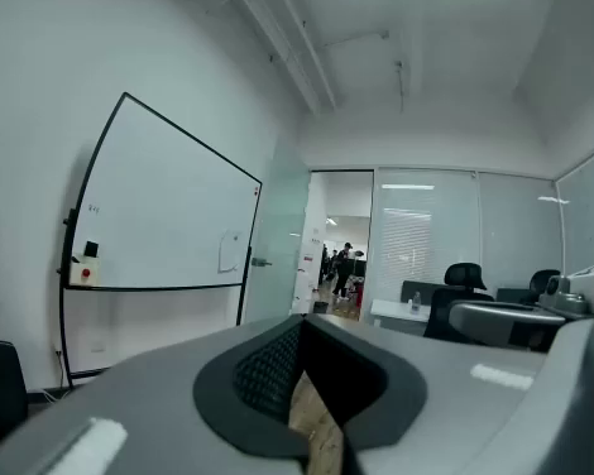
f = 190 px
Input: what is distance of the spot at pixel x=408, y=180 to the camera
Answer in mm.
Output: Roughly 2068 mm.
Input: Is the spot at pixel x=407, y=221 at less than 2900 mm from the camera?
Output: Yes.
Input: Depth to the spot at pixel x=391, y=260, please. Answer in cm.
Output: Roughly 205.4 cm.
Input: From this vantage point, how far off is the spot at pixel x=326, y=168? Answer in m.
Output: Roughly 2.525 m.
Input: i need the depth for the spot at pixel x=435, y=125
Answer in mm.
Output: Roughly 1978 mm.
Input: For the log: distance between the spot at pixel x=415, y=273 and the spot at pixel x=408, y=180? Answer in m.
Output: Roughly 1.133 m.
